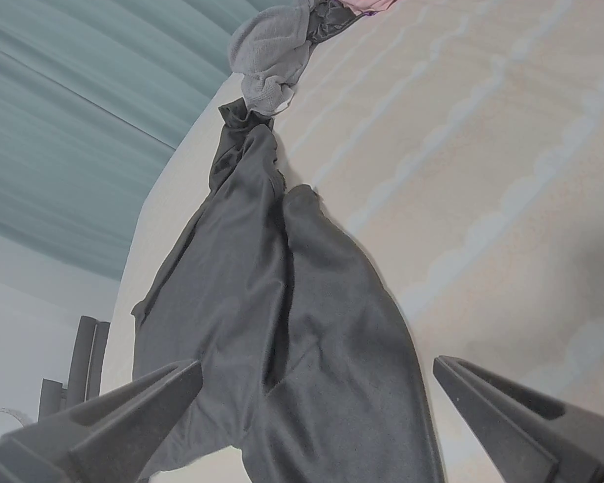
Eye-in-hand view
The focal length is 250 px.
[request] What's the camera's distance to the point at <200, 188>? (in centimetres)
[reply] Looks like 54.0 cm.
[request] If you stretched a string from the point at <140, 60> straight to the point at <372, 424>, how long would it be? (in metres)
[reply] My estimate is 1.813 m.
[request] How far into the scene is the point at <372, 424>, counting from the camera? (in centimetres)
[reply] Depth: 12.0 cm.
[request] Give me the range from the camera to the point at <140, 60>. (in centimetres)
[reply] 113.1 cm or so.
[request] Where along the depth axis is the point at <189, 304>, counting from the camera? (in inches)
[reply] 13.8 in.
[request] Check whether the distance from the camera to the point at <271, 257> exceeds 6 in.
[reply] yes
